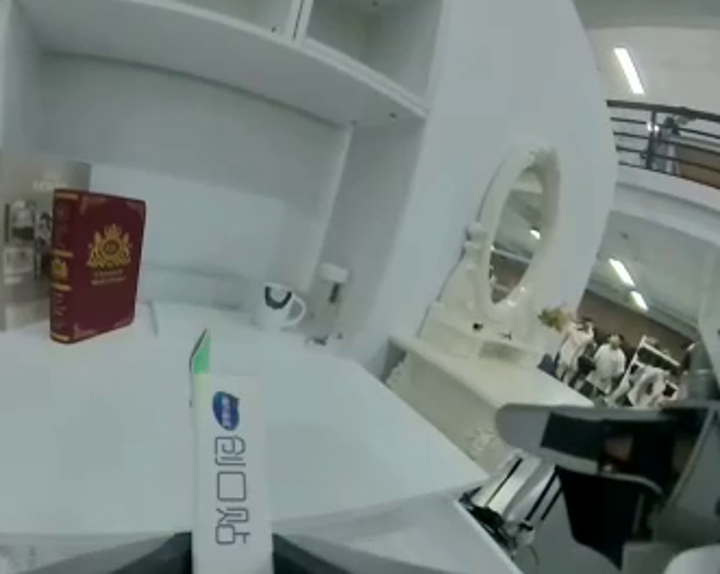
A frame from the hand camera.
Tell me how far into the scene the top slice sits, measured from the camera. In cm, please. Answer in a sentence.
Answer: I don't see the top slice anywhere in the frame.
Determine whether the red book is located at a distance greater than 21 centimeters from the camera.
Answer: Yes.
